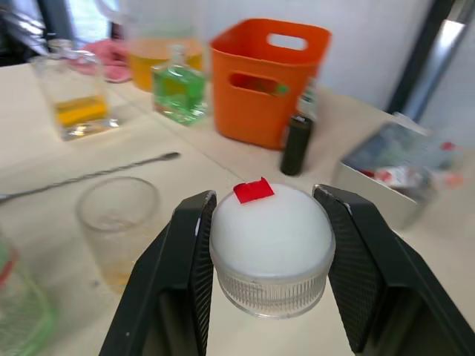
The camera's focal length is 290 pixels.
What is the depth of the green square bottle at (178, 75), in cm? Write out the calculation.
Real size ≈ 12.9 cm
Edges: (178, 44), (178, 122)
Size in pixels = 122 − 44 = 78 px
Depth = focal length × real size ÷ size in pixels = 290 × 12.9 ÷ 78 = 48.0 cm
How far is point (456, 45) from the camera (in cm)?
62.4
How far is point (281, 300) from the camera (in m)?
0.074
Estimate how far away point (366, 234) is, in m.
0.068
